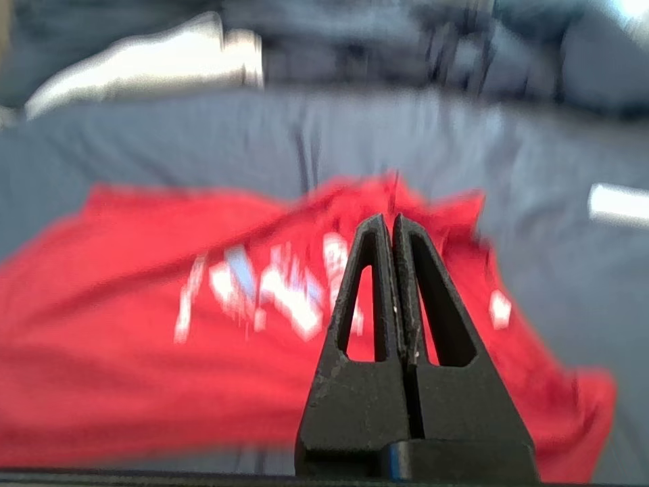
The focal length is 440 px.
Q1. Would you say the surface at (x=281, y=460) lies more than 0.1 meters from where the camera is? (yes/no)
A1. Yes

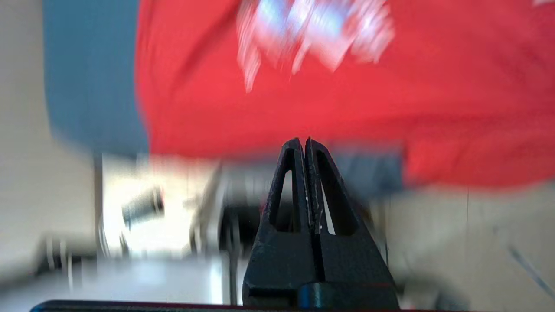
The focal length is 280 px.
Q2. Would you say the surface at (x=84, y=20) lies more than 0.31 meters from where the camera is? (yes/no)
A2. Yes

